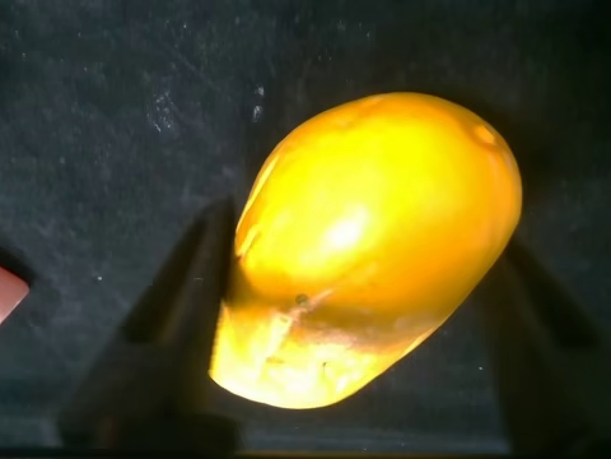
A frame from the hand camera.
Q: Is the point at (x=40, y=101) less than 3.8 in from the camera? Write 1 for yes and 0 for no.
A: 0
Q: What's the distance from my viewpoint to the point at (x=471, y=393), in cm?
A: It's roughly 18.3 cm from the lens.
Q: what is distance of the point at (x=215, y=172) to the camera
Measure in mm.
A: Approximately 131 mm.
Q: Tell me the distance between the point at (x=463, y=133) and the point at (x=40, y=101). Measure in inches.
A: About 4.8 in.
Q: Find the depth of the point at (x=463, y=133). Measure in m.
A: Depth: 0.078 m.
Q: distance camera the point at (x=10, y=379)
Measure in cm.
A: Depth: 26.7 cm.
